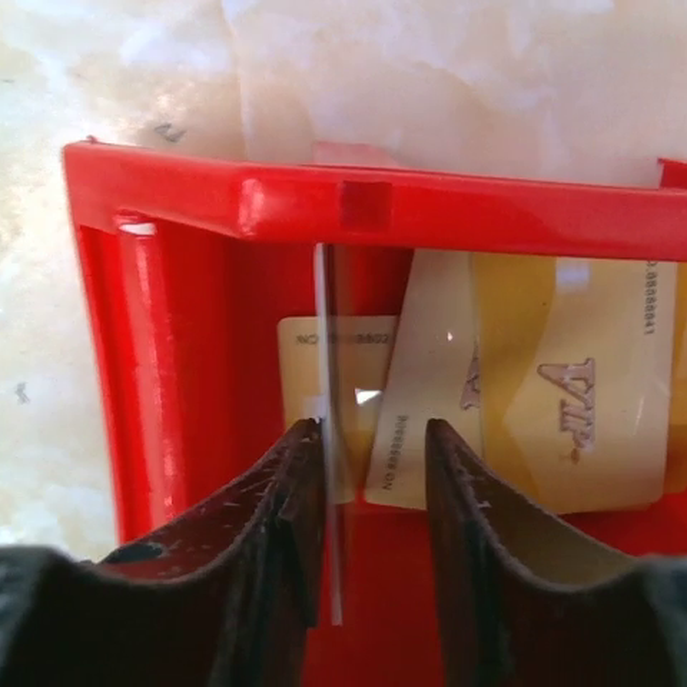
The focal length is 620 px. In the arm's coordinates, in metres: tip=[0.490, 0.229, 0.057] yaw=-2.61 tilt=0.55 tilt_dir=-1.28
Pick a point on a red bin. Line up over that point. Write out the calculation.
Red bin: at (498, 208)
Spot straight below the gripper: (362, 394)
Error right in the picture ≈ 0.010 m
Error up in the picture ≈ 0.059 m
Picture right, in the arm's axes = (cos(yaw), sin(yaw)) = (cos(-2.61), sin(-2.61)) = (-0.862, -0.507)
Picture up, in the arm's axes = (-sin(yaw), cos(yaw)) = (0.507, -0.862)
Move = error right · picture right + error up · picture up = 0.010 · (-0.862, -0.507) + 0.059 · (0.507, -0.862) = (0.021, -0.056) m
New position = tip + move = (0.490, 0.229) + (0.021, -0.056) = (0.511, 0.173) m
Length of the move = √(0.021² + (-0.056)²) = 0.060 m
Lined up already (within 0.02 m)? 0.060 ≥ 0.02, so no
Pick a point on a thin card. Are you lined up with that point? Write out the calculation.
Thin card: at (328, 331)
Spot straight below the gripper: (362, 394)
Error right in the picture ≈ -0.009 m
Error up in the picture ≈ 0.018 m
Picture right, in the arm's axes = (cos(yaw), sin(yaw)) = (cos(-2.61), sin(-2.61)) = (-0.862, -0.507)
Picture up, in the arm's axes = (-sin(yaw), cos(yaw)) = (0.507, -0.862)
Move = error right · picture right + error up · picture up = -0.009 · (-0.862, -0.507) + 0.018 · (0.507, -0.862) = (0.017, -0.011) m
New position = tip + move = (0.490, 0.229) + (0.017, -0.011) = (0.507, 0.218) m
Length of the move = √(0.017² + (-0.011)²) = 0.02025 m
Lined up (within 0.02 m)? 0.02025 ≥ 0.02, so no
